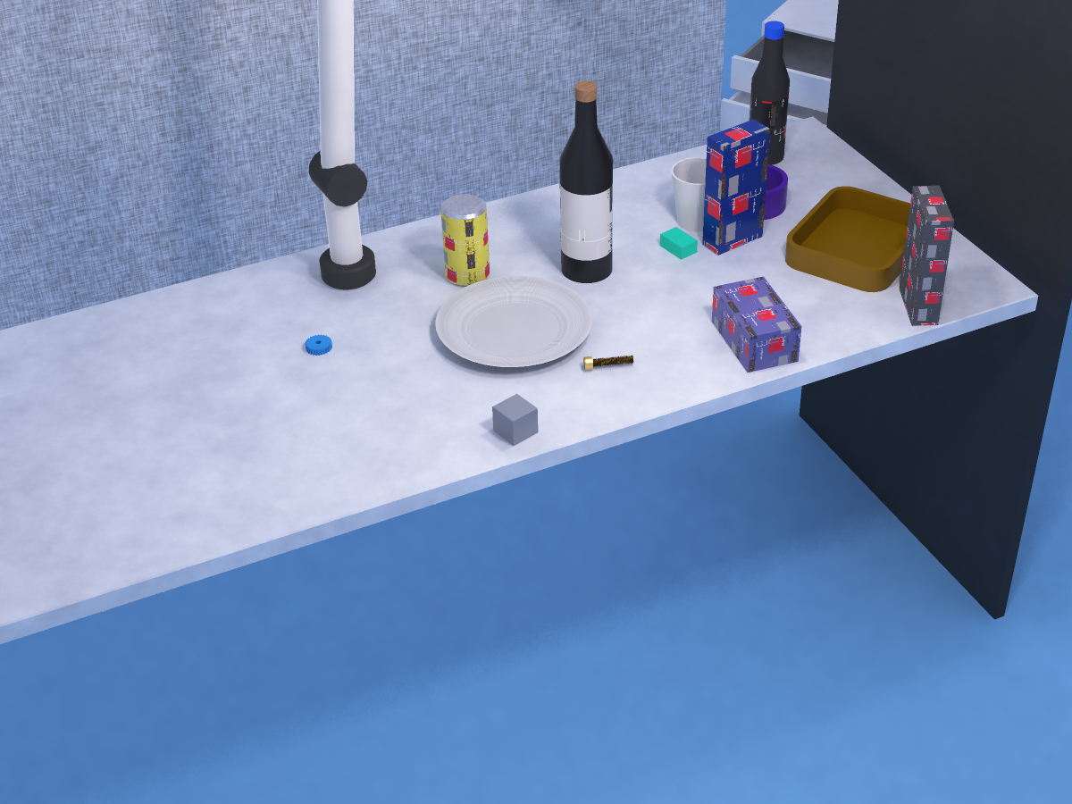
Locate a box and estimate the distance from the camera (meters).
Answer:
(756, 324), 2.249 meters

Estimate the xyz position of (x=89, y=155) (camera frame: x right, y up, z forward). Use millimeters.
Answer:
(-708, 390, 2644)

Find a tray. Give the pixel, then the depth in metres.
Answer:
[851, 239], 2.514 metres

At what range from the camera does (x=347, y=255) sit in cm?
242.5

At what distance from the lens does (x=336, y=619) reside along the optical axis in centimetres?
285.2

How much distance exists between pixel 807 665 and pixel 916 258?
775mm

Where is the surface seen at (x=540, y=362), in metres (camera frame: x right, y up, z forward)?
(0.005, 0.054, 2.266)

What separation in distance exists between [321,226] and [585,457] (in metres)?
0.679

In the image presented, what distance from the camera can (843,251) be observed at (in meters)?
2.489

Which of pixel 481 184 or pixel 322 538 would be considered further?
pixel 481 184

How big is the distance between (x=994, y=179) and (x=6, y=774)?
176.7cm

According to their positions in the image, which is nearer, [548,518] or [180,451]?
[180,451]

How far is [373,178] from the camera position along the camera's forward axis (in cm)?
289.7

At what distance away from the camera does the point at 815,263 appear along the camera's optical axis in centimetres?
243.3

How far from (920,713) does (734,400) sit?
0.734 m

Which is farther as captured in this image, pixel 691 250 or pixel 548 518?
pixel 548 518

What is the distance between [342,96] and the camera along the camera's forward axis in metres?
2.275

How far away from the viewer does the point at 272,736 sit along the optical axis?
2.652 m

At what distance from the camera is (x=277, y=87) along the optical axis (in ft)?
8.917
